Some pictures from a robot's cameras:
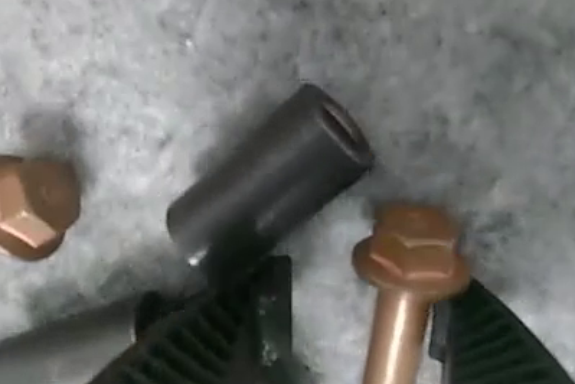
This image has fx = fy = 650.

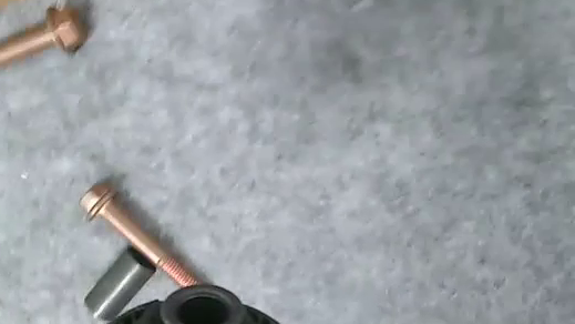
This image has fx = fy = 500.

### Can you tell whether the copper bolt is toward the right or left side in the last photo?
left

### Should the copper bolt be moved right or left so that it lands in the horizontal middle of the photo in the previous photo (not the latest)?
left

